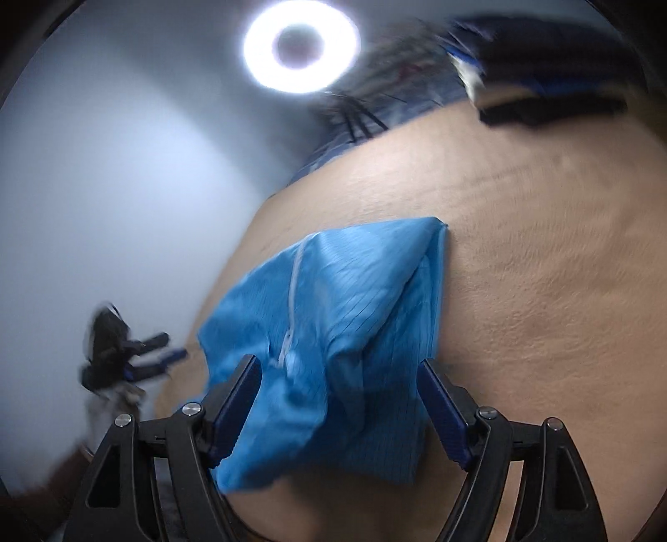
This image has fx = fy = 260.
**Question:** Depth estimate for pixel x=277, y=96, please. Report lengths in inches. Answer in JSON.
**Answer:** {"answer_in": 36.2}

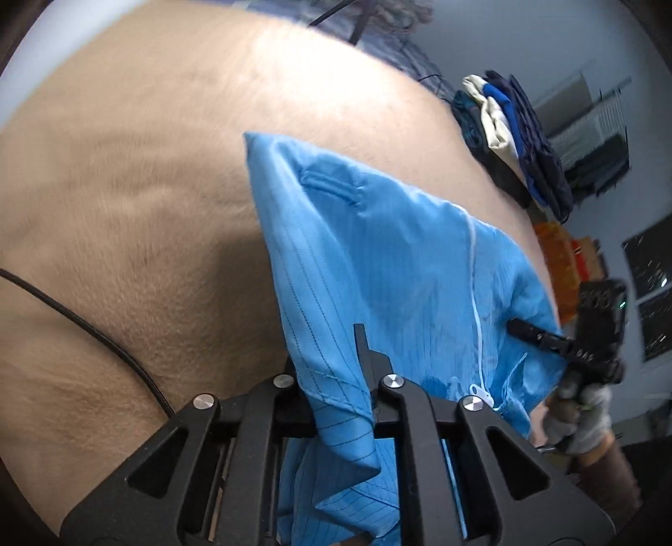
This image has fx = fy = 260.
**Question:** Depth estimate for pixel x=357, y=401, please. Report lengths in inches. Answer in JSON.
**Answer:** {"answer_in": 2.7}

